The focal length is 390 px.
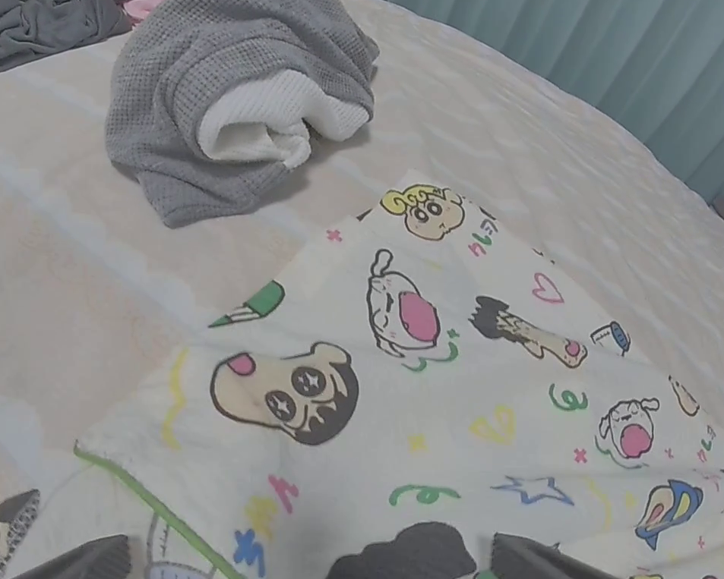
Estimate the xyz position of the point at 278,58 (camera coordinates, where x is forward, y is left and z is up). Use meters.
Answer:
(0.183, 0.038, 0.117)

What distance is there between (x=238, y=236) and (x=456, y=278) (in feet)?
0.360

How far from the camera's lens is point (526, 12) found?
1.082 m

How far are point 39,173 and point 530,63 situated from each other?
1.408m

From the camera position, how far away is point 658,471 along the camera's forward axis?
16.3cm

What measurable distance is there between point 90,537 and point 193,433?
41 millimetres

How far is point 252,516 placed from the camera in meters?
0.087

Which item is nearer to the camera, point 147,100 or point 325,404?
point 325,404

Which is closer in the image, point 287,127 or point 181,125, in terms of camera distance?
point 181,125

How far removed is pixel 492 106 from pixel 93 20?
47.3 centimetres

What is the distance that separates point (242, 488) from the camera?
91 mm

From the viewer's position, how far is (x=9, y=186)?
0.156 m

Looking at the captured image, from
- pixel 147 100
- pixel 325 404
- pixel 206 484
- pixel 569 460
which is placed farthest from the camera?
pixel 147 100

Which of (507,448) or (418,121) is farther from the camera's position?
(418,121)

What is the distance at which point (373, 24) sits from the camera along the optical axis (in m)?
0.675

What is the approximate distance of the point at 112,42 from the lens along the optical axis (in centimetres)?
31.8

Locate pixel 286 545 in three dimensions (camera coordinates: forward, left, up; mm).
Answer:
(87, 18, -66)

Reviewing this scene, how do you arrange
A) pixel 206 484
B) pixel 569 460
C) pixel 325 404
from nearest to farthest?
1. pixel 206 484
2. pixel 325 404
3. pixel 569 460

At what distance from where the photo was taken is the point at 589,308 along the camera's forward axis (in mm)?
222

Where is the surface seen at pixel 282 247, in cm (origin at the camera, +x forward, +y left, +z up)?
(18.9, 3.8, 2.1)

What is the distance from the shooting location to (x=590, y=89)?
3.791 feet

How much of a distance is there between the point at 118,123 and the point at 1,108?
12.4cm

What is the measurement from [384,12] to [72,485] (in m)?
1.012
